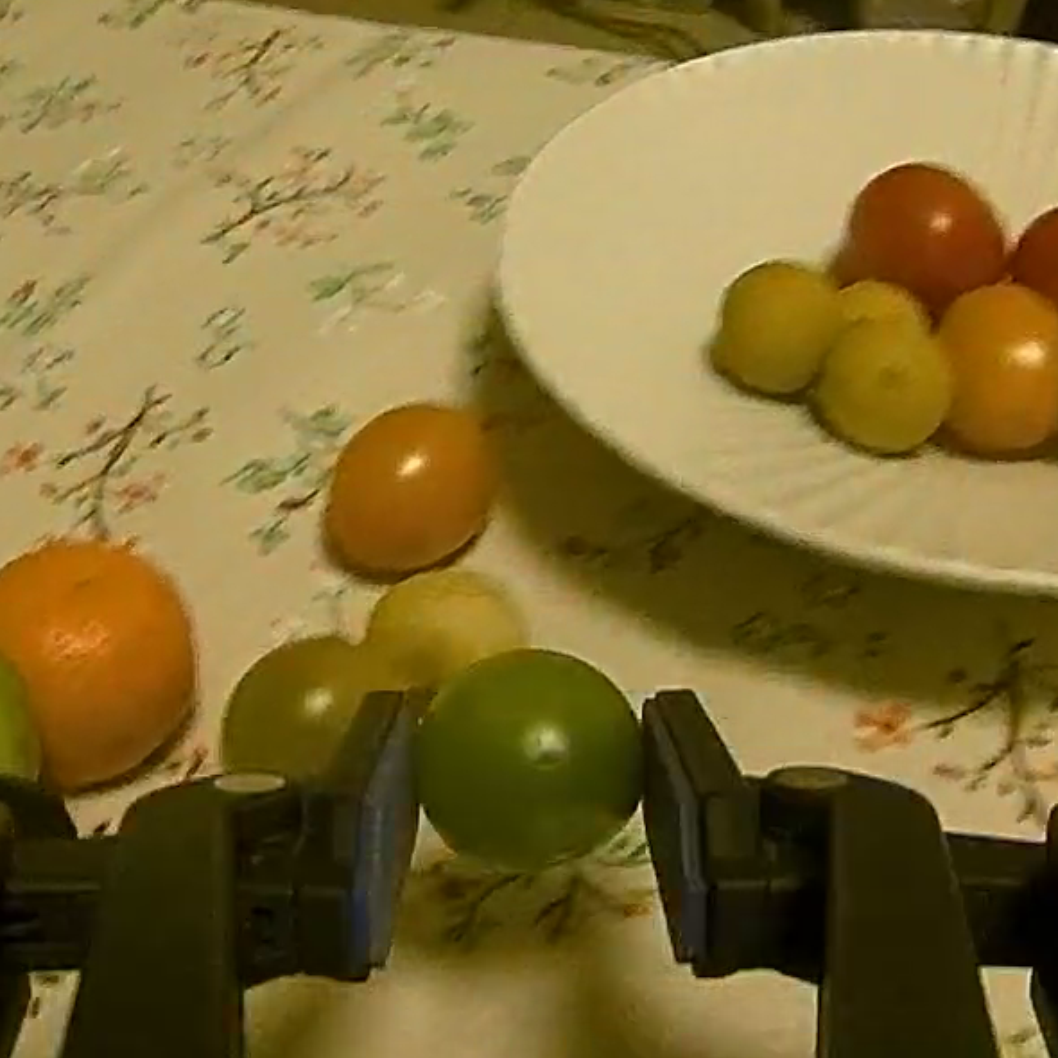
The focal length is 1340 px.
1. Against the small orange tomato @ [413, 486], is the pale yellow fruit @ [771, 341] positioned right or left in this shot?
Right
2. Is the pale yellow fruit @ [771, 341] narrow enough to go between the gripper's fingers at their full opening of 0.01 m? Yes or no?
No
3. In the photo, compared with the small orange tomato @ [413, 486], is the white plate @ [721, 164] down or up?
Up
